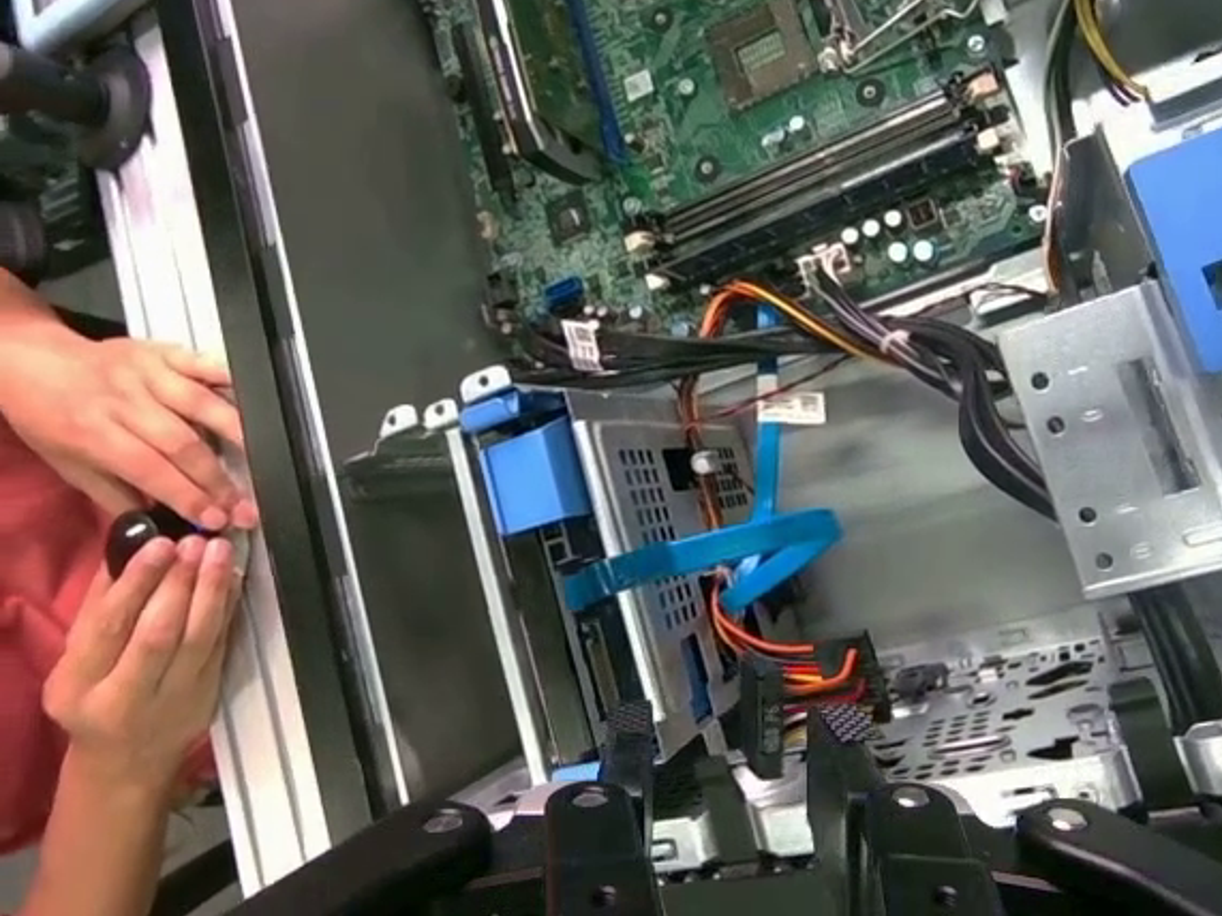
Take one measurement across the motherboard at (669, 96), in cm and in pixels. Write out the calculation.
Actual size ≈ 25.7 cm
Opposite edges: (463, 135), (998, 35)
Apparent size = √((998 − 463)² + (135 − 35)²) = 544 px
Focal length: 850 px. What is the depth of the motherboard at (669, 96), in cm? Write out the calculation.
Distance = focal length × actual size ÷ apparent size = 850 × 25.7 ÷ 544 = 40.2 cm
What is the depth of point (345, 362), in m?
0.29
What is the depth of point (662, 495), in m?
0.29
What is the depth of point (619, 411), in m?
0.28
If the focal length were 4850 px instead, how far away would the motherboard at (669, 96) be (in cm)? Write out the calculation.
Distance = focal length × actual size ÷ apparent size = 4850 × 25.7 ÷ 544 = 229.1 cm
